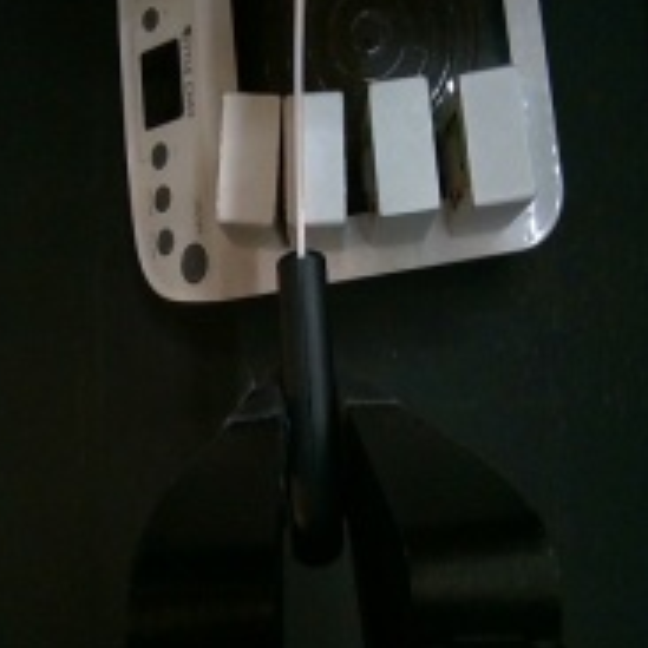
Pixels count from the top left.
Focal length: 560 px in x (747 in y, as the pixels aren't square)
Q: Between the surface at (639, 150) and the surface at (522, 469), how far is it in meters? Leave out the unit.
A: 0.126
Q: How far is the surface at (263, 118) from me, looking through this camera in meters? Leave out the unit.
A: 0.206
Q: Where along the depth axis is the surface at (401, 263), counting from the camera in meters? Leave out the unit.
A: 0.233
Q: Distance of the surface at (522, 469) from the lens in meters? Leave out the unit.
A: 0.254
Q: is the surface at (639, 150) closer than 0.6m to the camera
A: Yes.
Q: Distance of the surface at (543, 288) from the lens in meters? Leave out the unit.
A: 0.264
